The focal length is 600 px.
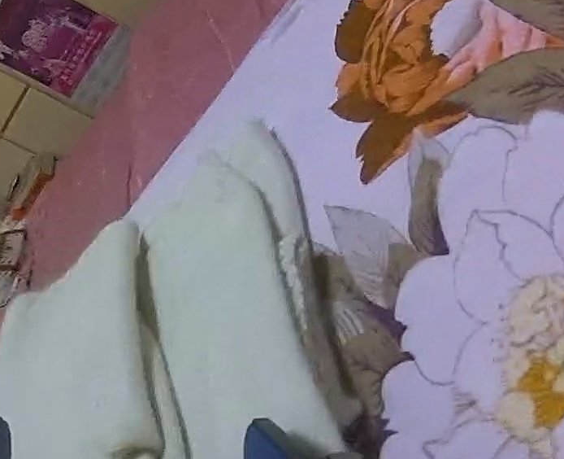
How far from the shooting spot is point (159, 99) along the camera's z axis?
4.227 feet

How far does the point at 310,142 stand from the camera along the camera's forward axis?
0.26 metres

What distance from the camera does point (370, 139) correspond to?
231 mm

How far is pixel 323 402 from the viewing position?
17.9 centimetres

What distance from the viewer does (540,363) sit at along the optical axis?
0.14 metres

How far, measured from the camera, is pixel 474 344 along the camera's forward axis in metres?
0.16

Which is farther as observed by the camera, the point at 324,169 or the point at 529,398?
the point at 324,169

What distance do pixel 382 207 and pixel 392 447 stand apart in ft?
0.27

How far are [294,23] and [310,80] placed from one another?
55 millimetres

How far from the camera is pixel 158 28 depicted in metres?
1.58

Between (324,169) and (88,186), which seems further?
(88,186)

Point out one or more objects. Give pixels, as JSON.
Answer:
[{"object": "cream knit garment", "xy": [144, 387]}]

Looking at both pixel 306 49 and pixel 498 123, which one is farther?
pixel 306 49

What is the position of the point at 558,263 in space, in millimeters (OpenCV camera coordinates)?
(75, 7, 149)

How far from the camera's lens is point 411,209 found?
0.654ft

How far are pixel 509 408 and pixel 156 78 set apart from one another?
135.9cm

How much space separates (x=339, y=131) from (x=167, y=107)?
1.05 m

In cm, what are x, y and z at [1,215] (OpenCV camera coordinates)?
(-123.2, -7.9, 247.0)
